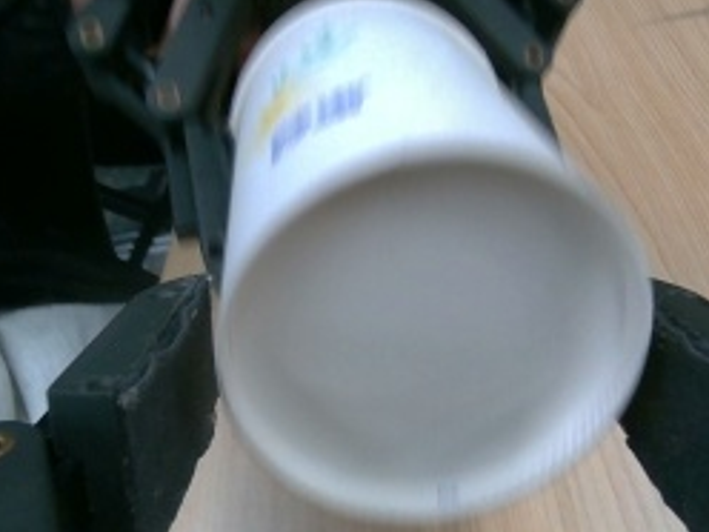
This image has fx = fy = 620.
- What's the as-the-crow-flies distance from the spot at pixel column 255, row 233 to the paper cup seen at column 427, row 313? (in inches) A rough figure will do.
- Roughly 1 inch in a straight line.
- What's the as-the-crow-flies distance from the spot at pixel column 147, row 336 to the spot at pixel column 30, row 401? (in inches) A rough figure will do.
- Roughly 11 inches in a straight line.
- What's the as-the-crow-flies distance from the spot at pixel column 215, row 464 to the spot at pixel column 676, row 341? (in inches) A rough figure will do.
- Roughly 9 inches in a straight line.
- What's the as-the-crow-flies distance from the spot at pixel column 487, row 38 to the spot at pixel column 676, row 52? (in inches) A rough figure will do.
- Roughly 11 inches in a straight line.
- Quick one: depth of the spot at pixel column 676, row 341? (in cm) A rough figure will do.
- The camera is 8 centimeters from the spot at pixel column 676, row 341.
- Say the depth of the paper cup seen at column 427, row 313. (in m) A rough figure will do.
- Depth: 0.09 meters.
